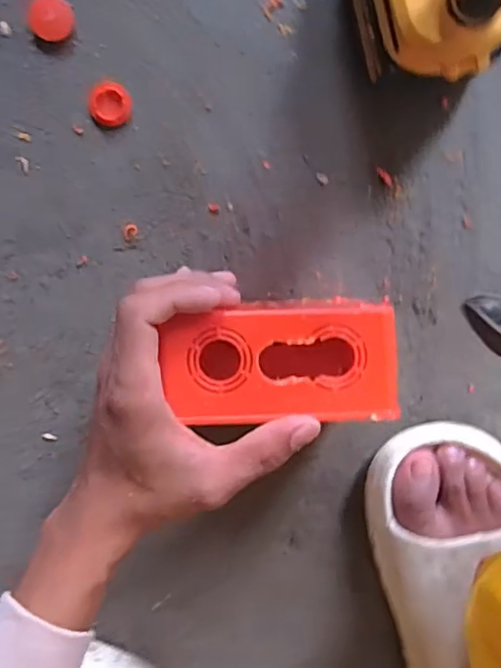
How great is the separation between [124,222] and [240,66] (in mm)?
129

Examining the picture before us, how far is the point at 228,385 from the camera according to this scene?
29.5cm

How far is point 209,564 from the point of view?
451mm

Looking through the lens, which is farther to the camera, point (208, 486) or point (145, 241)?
point (145, 241)

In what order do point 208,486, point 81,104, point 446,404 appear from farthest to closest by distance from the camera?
1. point 446,404
2. point 81,104
3. point 208,486

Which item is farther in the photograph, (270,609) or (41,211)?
(270,609)

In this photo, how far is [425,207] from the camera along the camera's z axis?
15.58 inches

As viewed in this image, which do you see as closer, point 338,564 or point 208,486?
point 208,486

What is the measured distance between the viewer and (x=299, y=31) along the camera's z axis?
14.68 inches

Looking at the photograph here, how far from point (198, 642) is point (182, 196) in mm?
329

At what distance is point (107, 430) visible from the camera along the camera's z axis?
11.20 inches

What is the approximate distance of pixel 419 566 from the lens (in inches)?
15.00

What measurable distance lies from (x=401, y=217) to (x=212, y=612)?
1.058 ft

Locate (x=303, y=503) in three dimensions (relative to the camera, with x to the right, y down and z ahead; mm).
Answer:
(39, 123, 437)

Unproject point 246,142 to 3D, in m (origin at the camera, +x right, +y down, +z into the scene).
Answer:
(-0.003, -0.129, 0.385)

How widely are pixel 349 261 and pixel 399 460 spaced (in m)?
0.139

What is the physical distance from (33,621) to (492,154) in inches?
15.12

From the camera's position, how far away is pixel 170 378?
29.4 cm

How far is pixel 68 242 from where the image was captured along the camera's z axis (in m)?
0.402

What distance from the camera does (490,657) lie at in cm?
29.9

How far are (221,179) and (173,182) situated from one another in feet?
0.107

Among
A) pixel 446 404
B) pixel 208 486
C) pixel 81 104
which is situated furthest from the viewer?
pixel 446 404

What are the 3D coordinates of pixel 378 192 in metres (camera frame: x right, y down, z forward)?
(0.088, -0.097, 0.395)
